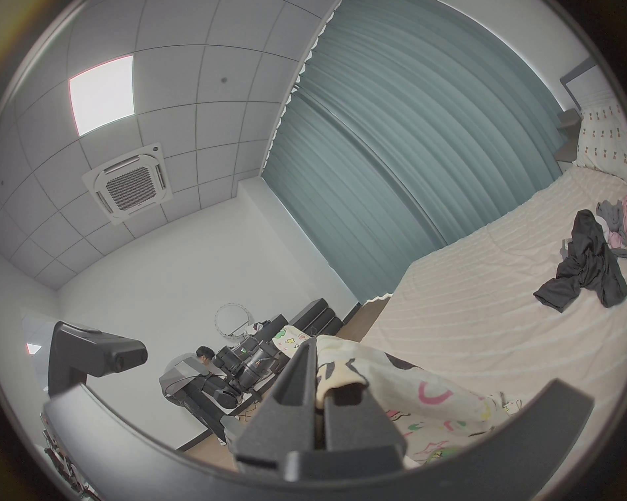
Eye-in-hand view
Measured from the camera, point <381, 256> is 6.7 ft away.
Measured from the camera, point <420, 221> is 5.0 ft away.
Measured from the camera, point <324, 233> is 8.3 ft away.
